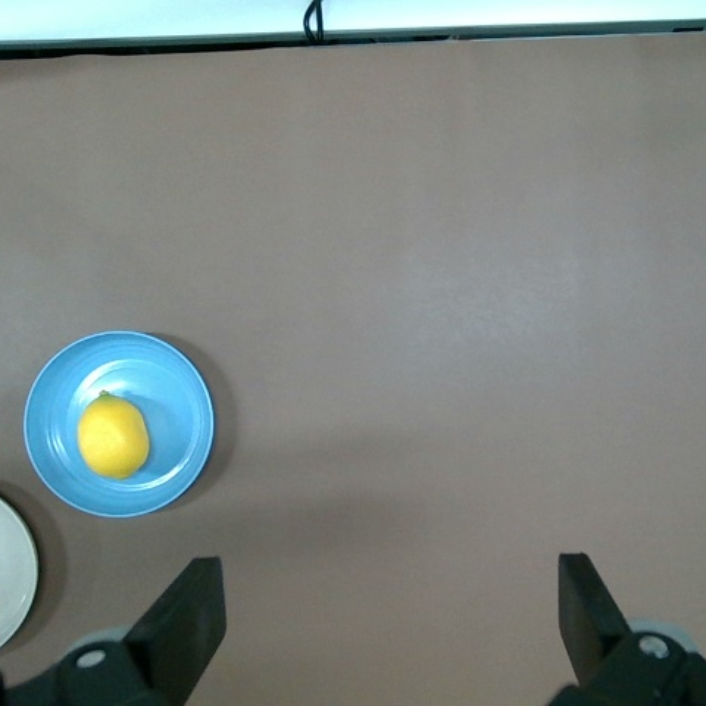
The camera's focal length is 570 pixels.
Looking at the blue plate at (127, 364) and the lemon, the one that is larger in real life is the blue plate.
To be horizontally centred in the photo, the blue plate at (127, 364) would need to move right.
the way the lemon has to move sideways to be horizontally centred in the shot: right.
